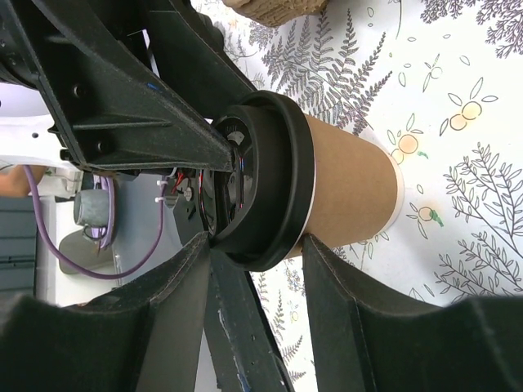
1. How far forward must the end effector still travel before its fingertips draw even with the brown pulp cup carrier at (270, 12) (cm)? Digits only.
15.8
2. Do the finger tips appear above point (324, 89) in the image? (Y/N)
N.
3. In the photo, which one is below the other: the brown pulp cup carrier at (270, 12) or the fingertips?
The fingertips.
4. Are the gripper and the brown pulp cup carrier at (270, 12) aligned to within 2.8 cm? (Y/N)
N.
